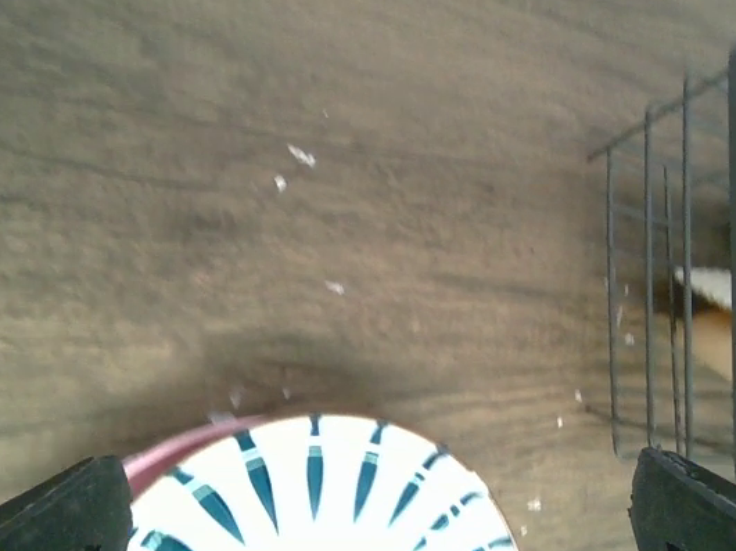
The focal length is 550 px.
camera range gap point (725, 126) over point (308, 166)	18 cm
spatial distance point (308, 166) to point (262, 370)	11 cm
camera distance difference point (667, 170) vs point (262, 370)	16 cm
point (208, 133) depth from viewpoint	27 cm
